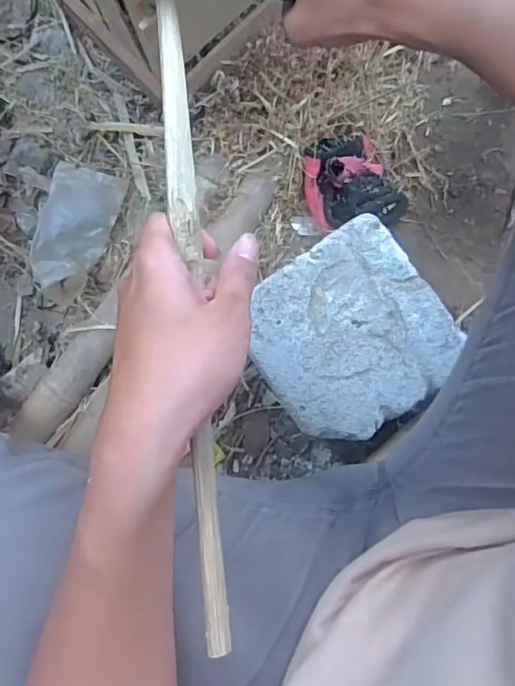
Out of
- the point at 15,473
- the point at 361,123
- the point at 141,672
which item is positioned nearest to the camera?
the point at 141,672

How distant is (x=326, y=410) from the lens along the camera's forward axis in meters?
0.531

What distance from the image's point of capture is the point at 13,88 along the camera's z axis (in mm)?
666

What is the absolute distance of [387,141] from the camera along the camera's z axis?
0.625 meters

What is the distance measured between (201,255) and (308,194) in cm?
35.2

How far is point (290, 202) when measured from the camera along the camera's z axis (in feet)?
2.013

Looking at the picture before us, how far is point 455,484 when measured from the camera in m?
0.383

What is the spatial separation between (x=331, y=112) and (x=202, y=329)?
0.450 metres

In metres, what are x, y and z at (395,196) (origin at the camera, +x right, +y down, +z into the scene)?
(0.163, -0.175, 0.606)

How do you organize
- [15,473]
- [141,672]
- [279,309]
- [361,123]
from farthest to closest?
[361,123] → [279,309] → [15,473] → [141,672]

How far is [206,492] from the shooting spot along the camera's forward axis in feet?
0.918

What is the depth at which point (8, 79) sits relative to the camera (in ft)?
2.179

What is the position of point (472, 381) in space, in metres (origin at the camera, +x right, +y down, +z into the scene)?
(0.154, 0.027, 0.378)

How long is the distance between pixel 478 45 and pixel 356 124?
0.355m

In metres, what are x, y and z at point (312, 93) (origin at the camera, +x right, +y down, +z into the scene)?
(0.063, -0.285, 0.572)

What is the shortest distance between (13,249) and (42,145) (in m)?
0.144

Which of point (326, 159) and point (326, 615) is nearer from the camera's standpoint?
point (326, 615)

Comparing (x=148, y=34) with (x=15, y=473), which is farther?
(x=148, y=34)

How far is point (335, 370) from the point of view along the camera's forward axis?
531 mm

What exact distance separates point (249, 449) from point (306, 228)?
28.3 centimetres

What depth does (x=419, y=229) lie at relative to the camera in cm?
63.5

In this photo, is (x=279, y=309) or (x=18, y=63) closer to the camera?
(x=279, y=309)

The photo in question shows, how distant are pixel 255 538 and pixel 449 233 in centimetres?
44.2
